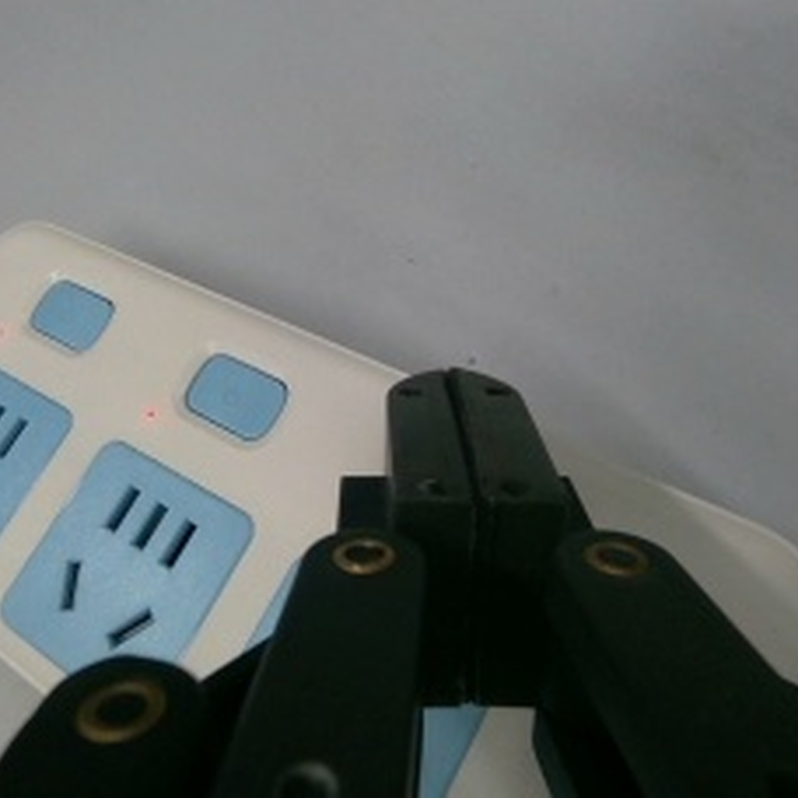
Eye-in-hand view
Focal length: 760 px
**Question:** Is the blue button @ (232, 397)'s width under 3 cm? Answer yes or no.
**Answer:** yes

